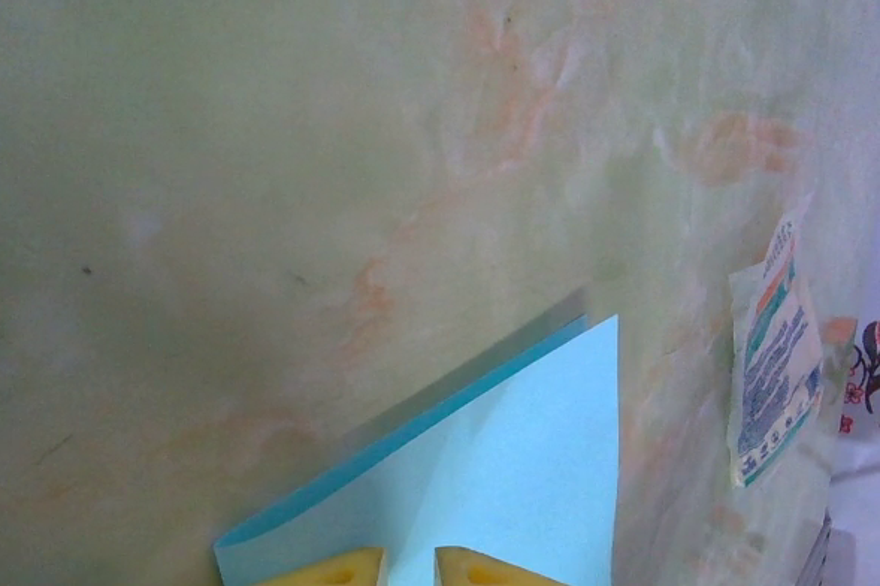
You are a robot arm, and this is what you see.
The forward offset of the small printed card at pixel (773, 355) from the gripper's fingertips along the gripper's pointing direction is 15.7 cm.
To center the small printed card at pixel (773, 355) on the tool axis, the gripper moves 15.8 cm to the right and 5.1 cm down.
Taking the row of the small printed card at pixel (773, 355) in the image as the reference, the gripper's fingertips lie below it.
